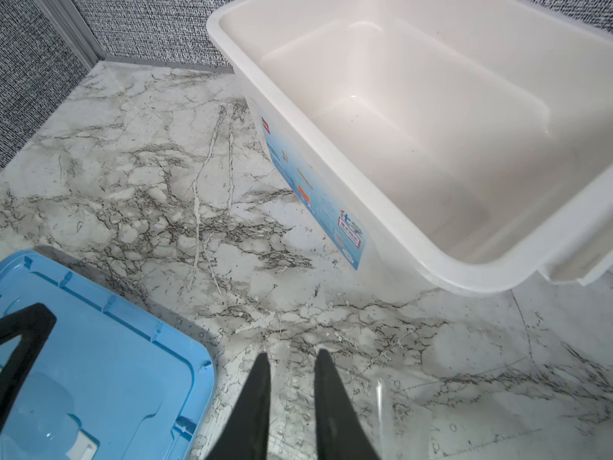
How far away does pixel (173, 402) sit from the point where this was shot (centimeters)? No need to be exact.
It's 25 centimeters away.
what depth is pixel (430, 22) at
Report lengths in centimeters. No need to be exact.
It's about 28 centimeters away.
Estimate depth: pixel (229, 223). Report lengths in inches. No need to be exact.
Approximately 13 inches.
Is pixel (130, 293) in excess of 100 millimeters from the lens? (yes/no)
yes
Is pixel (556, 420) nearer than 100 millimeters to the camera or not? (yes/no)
no
